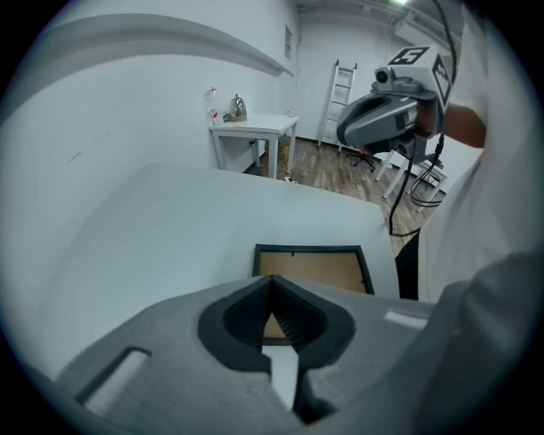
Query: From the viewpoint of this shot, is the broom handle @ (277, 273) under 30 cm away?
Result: This image doesn't seem to have a broom handle in it.
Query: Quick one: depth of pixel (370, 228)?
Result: 23.8 cm.
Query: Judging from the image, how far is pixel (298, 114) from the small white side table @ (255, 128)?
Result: 240.2 cm.
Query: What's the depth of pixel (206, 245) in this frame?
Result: 19.6 cm.
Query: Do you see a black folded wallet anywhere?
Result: No.
